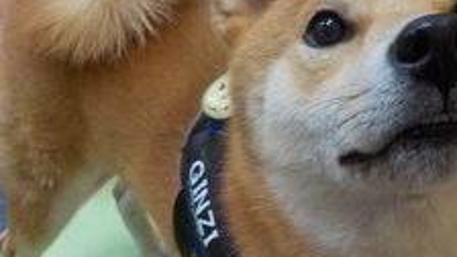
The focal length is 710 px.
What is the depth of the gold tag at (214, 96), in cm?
45.0
